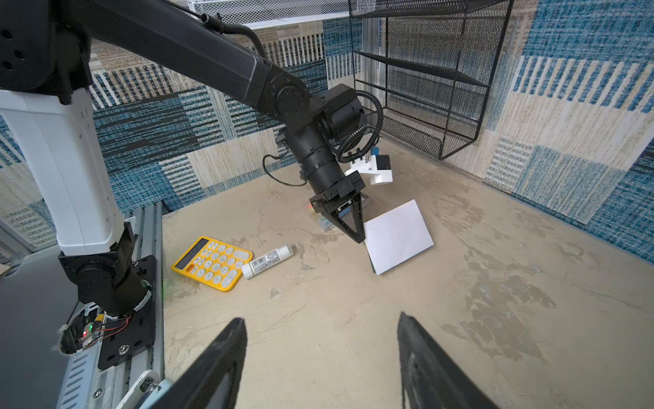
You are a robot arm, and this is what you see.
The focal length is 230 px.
Out of the point at (271, 322) and the point at (256, 88), which one is the farther away?
The point at (271, 322), I'd say.
Out of the point at (63, 160) and the point at (361, 125), which one is the farther away?
The point at (361, 125), I'd say.
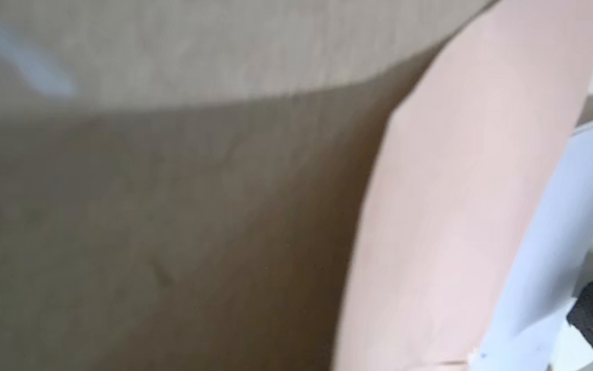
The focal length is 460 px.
Out of the point at (571, 188) and the point at (473, 18), which one is the farther away?
The point at (571, 188), I'd say.
Out of the point at (581, 148) and the point at (199, 180), which one is the farther away?
The point at (581, 148), I'd say.
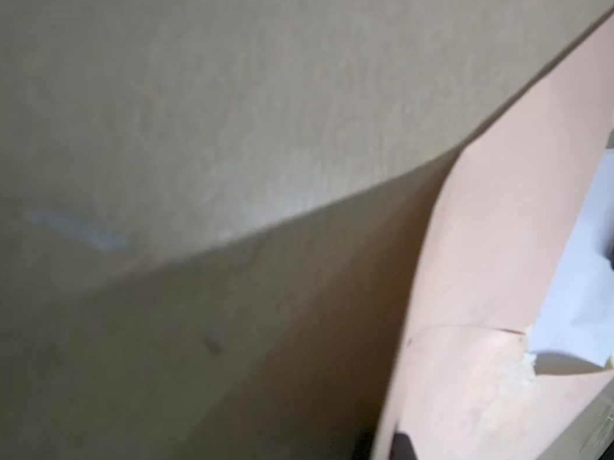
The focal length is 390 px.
Out of the point at (42, 307) and the point at (346, 401), which one is the farther away?
The point at (346, 401), I'd say.
Out of the point at (362, 269) and the point at (80, 279), which one is the farther away?
The point at (362, 269), I'd say.
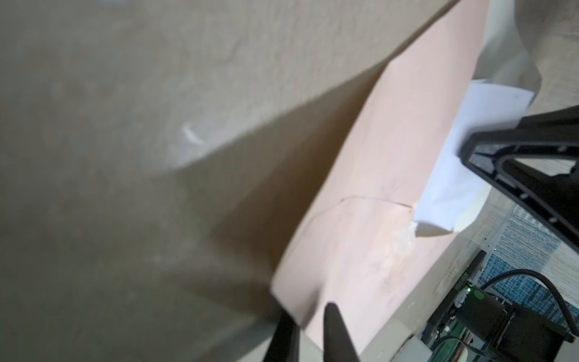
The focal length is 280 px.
Out of the point at (443, 299) and the point at (213, 251), which one is the farther away?
The point at (443, 299), I'd say.
Out of the point at (429, 18) and the point at (418, 201), which one is the farther away?
The point at (418, 201), I'd say.
